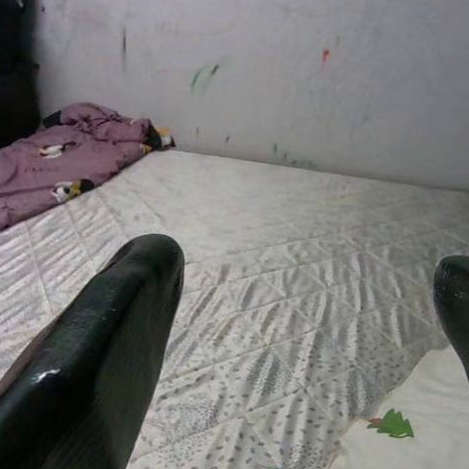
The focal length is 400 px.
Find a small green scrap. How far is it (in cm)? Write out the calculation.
Pixel: (397, 426)
Opposite edges: (389, 435), (397, 411)
Size in pixels = sqrt((397 - 389)^2 + (435 - 411)^2) = 25 px
Physical size ≈ 2.7 cm
Depth = focal length * physical size / size in pixels = 400 * 2.7 / 25 = 43.2 cm
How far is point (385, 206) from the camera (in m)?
1.229
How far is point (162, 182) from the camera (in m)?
1.249
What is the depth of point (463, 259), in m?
0.095
